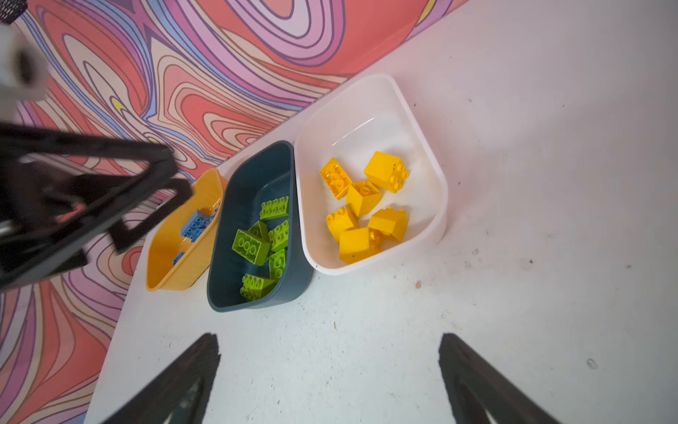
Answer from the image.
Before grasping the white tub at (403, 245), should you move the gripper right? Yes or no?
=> yes
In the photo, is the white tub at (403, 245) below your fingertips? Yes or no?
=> no
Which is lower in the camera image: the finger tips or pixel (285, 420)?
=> pixel (285, 420)
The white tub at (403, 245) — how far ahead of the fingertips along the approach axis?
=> 11.3 cm
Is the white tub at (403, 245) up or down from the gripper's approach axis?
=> down
